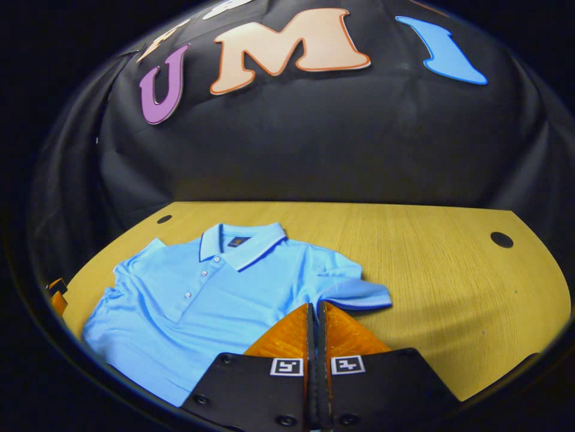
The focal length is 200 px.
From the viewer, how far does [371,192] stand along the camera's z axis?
15.58 inches

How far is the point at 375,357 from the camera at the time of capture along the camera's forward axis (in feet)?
0.18

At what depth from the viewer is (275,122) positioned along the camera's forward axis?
37.1cm

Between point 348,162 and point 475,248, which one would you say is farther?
point 348,162

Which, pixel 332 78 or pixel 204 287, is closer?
pixel 204 287

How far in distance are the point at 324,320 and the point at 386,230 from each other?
250 mm

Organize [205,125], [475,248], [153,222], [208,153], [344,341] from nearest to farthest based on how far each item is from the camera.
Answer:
[344,341]
[475,248]
[205,125]
[208,153]
[153,222]

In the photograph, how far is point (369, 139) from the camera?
0.33 metres

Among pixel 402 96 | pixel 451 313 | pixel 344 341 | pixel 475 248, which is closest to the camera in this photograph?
pixel 344 341

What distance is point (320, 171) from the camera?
0.41 m

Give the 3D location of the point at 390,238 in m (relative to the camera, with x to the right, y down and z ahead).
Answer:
(0.166, 0.041, 0.280)

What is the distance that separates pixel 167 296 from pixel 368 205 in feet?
1.44

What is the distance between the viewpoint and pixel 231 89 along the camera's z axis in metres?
0.34

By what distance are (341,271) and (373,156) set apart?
274 millimetres

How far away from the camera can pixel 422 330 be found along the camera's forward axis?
0.12m

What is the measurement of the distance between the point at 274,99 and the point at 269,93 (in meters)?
0.02

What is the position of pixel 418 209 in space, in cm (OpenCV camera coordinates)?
(28.4, -1.9, 34.9)

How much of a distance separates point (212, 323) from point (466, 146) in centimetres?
56.1

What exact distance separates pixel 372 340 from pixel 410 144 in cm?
38.7

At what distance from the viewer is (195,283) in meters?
0.25

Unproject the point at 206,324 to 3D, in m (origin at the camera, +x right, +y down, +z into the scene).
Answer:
(-0.099, 0.139, 0.175)

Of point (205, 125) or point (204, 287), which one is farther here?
point (205, 125)

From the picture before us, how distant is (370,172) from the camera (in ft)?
1.21
